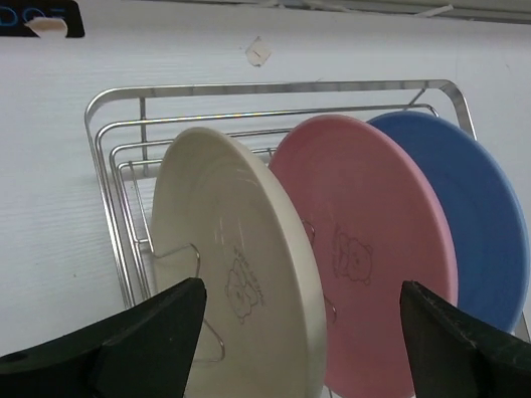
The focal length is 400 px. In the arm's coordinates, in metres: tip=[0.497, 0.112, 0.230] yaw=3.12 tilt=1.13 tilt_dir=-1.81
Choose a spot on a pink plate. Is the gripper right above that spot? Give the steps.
Pink plate: at (369, 210)
Where the gripper would land: (273, 294)
Gap right in the picture ≈ 0.073 m
Gap up in the picture ≈ 0.057 m
Picture right, in the arm's axes = (cos(yaw), sin(yaw)) = (cos(3.12), sin(3.12)) = (-1.000, 0.022)
Picture up, in the arm's axes = (-sin(yaw), cos(yaw)) = (-0.022, -1.000)
Move = gap right × picture right + gap up × picture up = 0.073 × (-1.000, 0.022) + 0.057 × (-0.022, -1.000) = (-0.074, -0.055) m
Goal = tip + move = (0.497, 0.112) + (-0.074, -0.055) = (0.423, 0.057) m
Distance to move = √((-0.074)² + (-0.055)²) = 0.092 m
Lined up (within 0.02 m)? 0.092 ≥ 0.02, so no
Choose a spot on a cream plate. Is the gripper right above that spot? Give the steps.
Cream plate: at (219, 201)
Where the gripper would land: (273, 294)
Gap right in the picture ≈ -0.018 m
Gap up in the picture ≈ 0.054 m
Picture right, in the arm's axes = (cos(yaw), sin(yaw)) = (cos(3.12), sin(3.12)) = (-1.000, 0.022)
Picture up, in the arm's axes = (-sin(yaw), cos(yaw)) = (-0.022, -1.000)
Move = gap right × picture right + gap up × picture up = -0.018 × (-1.000, 0.022) + 0.054 × (-0.022, -1.000) = (0.017, -0.054) m
Goal = tip + move = (0.497, 0.112) + (0.017, -0.054) = (0.514, 0.058) m
Distance to move = √(0.017² + (-0.054)²) = 0.057 m
Lined up (within 0.02 m)? 0.057 ≥ 0.02, so no
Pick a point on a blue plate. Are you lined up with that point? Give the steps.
Blue plate: at (477, 196)
Where the gripper would land: (273, 294)
Gap right in the picture ≈ 0.132 m
Gap up in the picture ≈ 0.065 m
Picture right, in the arm's axes = (cos(yaw), sin(yaw)) = (cos(3.12), sin(3.12)) = (-1.000, 0.022)
Picture up, in the arm's axes = (-sin(yaw), cos(yaw)) = (-0.022, -1.000)
Move = gap right × picture right + gap up × picture up = 0.132 × (-1.000, 0.022) + 0.065 × (-0.022, -1.000) = (-0.133, -0.062) m
Goal = tip + move = (0.497, 0.112) + (-0.133, -0.062) = (0.364, 0.050) m
Distance to move = √((-0.133)² + (-0.062)²) = 0.147 m
Lined up (within 0.02 m)? 0.147 ≥ 0.02, so no
